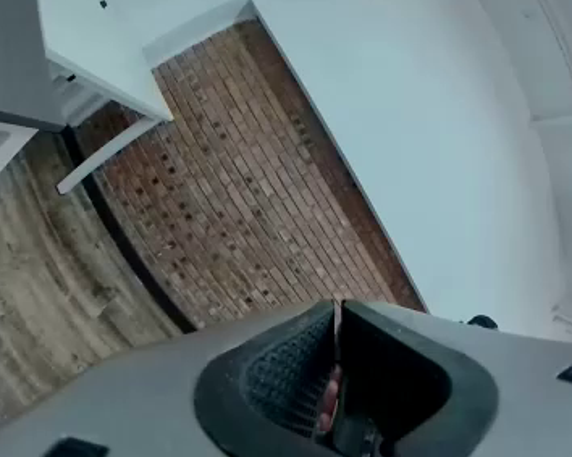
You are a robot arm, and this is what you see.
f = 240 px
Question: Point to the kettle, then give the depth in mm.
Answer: This photo doesn't show any kettle.

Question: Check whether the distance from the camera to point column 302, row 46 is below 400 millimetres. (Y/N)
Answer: N

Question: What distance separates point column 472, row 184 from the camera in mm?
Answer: 1234 millimetres

